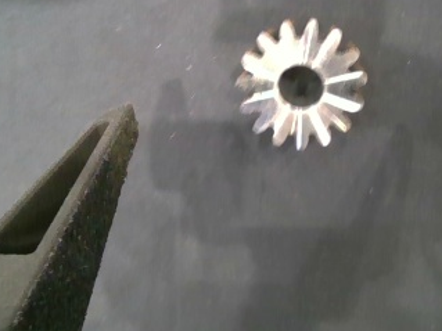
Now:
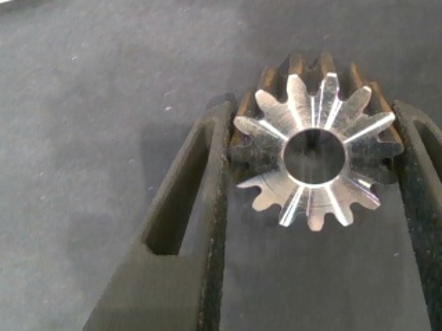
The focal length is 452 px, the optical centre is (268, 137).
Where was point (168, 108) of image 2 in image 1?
[189, 68]
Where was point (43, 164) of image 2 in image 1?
[89, 116]
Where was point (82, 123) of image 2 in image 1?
[122, 81]
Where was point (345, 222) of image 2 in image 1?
[325, 141]
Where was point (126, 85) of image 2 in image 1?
[158, 49]
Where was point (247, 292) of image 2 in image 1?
[249, 228]
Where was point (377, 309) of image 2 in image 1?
[358, 242]
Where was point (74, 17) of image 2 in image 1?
out of view
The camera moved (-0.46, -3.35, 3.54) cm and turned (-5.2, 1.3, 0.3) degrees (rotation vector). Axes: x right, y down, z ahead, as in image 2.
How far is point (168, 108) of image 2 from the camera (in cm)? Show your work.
Same point in image 1: (189, 68)
Lens distortion: small
Corrected for the turn = (189, 68) rotated by (5.2, -1.3, -0.3) degrees = (176, 25)
Shift in y = 25 − 108 = -83 px
Pixels from centre = 25 − 137 = -112 px
Depth = (focal length × move down − pixels from centre × move ahead) / shift = (452 × (-3.35) − (-112) × 3.54) / (-83) = (-1514.2 − (-396.48)) / (-83) = -1117.72 / (-83) = 13.5 cm
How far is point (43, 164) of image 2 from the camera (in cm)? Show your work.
Same point in image 1: (89, 116)
Lens distortion: small
Corrected for the turn = (89, 116) rotated by (5.2, -1.3, -0.3) degrees = (75, 75)
Shift in y = 75 − 164 = -89 px
Pixels from centre = 75 − 137 = -62 px
Depth = (focal length × move down − pixels from centre × move ahead) / shift = (452 × (-3.35) − (-62) × 3.54) / (-89) = (-1514.2 − (-219.48)) / (-89) = -1294.72 / (-89) = 14.5 cm
